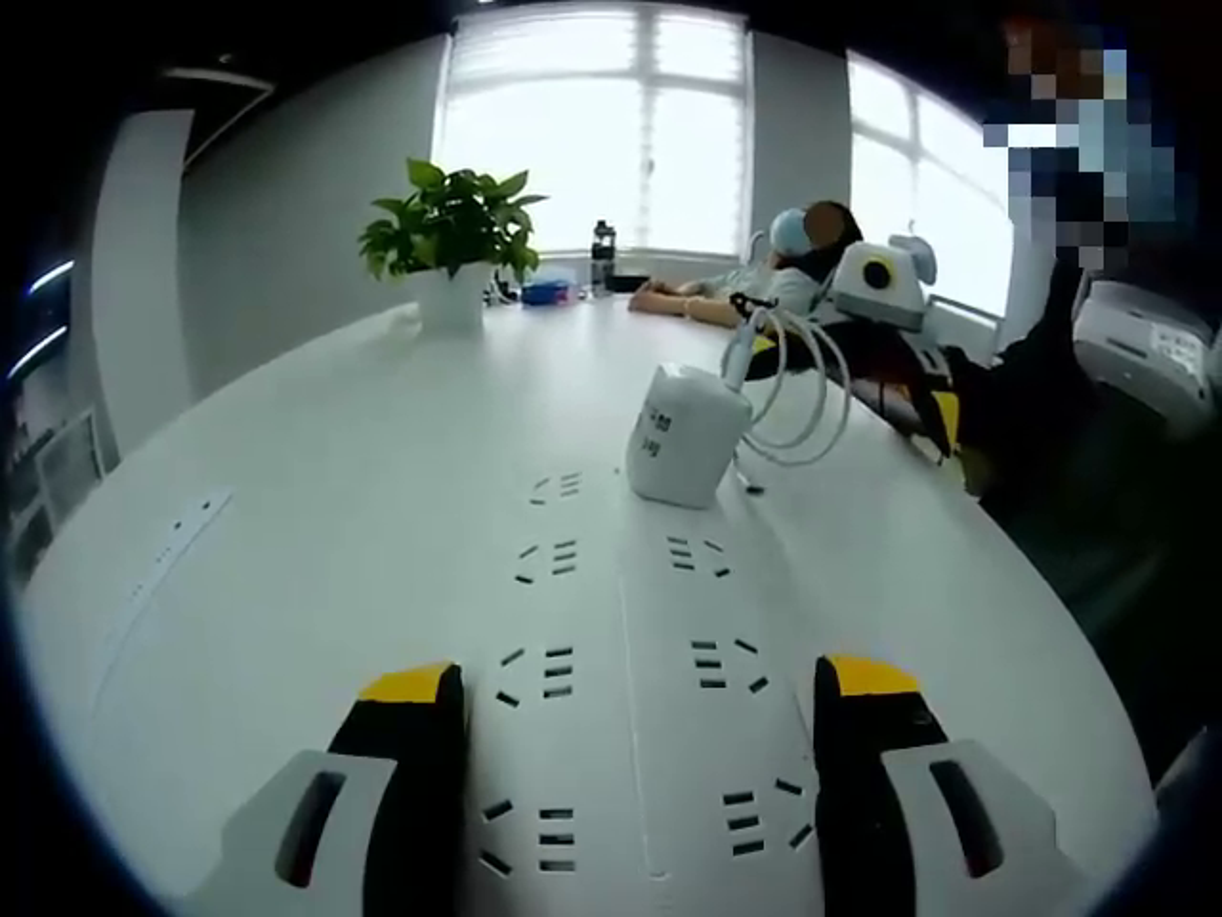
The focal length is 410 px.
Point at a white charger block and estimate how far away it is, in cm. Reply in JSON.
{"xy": [694, 421], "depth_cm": 14.9}
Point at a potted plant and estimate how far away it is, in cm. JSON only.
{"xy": [461, 228], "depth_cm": 56.9}
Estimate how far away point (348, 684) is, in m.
0.111
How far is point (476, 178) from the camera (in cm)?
60.1
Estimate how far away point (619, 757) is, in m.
0.069
